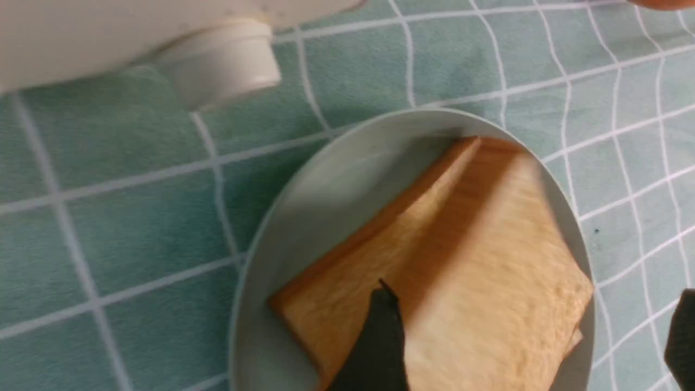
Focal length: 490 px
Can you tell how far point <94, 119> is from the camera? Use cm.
15.6

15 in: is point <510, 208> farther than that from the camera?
no

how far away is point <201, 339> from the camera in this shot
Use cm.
17.7

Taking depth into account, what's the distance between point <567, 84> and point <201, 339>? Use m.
0.235

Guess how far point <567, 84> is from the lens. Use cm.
27.9

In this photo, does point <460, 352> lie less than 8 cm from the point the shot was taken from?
no

